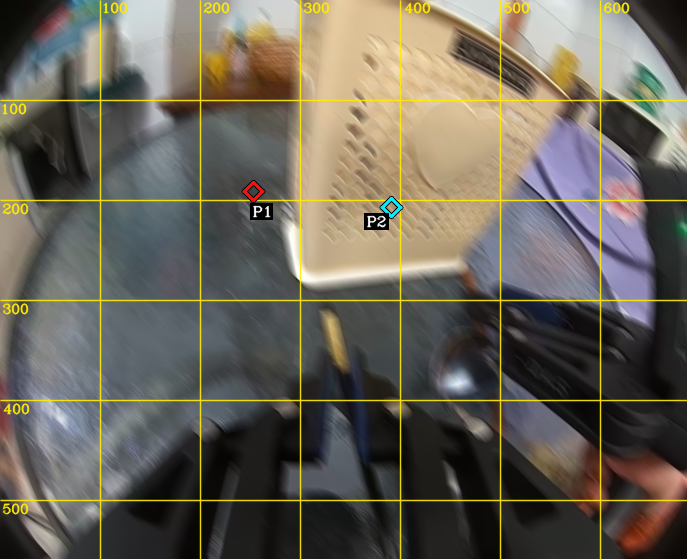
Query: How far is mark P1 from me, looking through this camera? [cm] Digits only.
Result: 21.4
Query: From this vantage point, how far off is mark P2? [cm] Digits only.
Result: 12.7
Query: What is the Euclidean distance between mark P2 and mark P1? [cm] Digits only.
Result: 14.4
